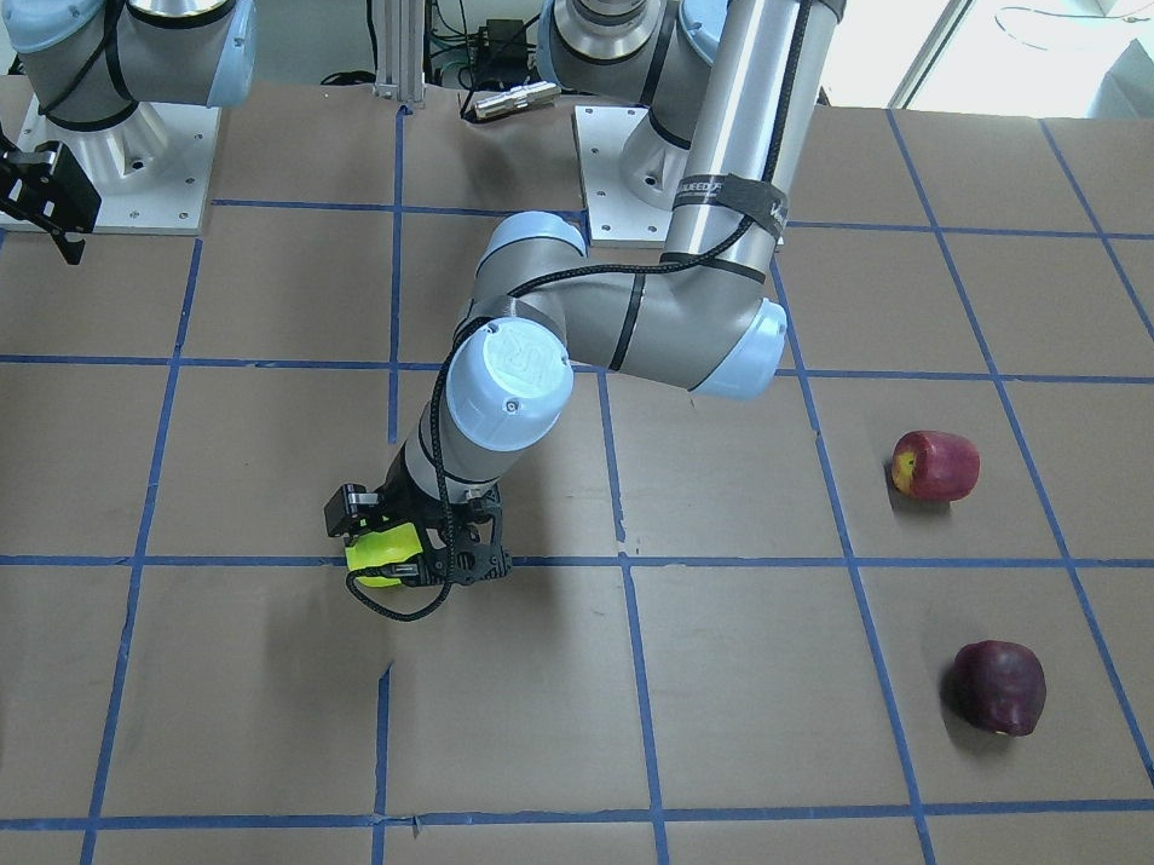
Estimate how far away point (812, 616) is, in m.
0.84
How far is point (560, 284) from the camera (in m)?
0.58
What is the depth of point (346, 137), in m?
1.15
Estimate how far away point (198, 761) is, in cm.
75.0
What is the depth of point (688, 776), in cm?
76.5
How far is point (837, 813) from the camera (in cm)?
75.4
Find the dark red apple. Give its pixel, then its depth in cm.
(1002, 685), 75.0 cm
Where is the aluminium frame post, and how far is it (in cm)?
(398, 18), 109.0 cm
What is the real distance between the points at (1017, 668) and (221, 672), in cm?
72.6
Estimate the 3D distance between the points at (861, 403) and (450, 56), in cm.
170.2
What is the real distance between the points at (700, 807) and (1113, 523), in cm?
56.8
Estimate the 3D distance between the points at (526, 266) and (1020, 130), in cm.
103.8
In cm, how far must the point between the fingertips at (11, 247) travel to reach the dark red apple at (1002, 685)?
89.5
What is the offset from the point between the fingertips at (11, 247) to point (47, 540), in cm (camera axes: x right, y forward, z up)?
-8.8, 23.5, -24.1
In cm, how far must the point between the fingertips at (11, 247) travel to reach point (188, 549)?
35.2
